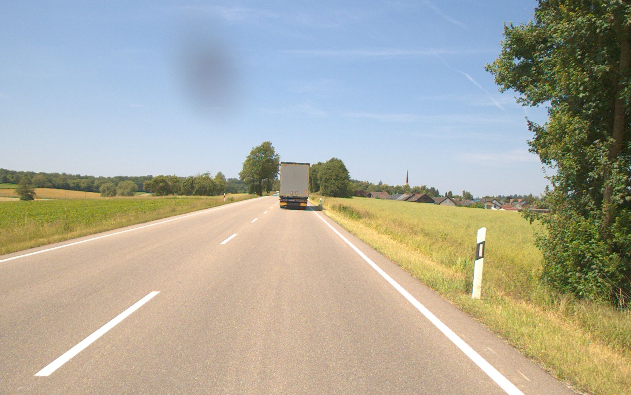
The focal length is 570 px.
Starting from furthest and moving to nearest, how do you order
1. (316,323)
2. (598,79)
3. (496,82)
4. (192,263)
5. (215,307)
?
(496,82) > (192,263) > (598,79) > (215,307) > (316,323)

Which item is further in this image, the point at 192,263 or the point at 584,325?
the point at 192,263

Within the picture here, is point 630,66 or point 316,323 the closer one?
point 316,323

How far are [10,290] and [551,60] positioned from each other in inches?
439

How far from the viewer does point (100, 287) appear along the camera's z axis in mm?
8918

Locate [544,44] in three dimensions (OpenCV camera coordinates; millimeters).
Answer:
(4930, -3143, 12359)

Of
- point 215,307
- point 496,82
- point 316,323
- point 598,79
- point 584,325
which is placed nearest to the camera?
point 316,323

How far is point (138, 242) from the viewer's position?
1644cm

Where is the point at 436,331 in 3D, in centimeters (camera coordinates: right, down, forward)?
(135, 143, 647)

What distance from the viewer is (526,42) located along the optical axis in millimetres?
12939

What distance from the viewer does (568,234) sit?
1071 cm

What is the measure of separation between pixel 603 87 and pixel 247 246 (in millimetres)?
9577

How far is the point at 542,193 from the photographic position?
13373mm

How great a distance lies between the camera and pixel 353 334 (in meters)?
6.28

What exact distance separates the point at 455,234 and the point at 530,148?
40.9 feet

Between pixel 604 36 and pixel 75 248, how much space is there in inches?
491

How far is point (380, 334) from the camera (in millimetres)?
6338

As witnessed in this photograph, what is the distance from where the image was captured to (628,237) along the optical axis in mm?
9143

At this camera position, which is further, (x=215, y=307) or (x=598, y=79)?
(x=598, y=79)

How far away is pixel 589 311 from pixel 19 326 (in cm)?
746

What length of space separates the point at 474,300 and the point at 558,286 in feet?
12.1

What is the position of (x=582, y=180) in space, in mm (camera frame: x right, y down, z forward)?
(4968, -304, 10693)

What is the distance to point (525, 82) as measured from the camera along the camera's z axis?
13.3m
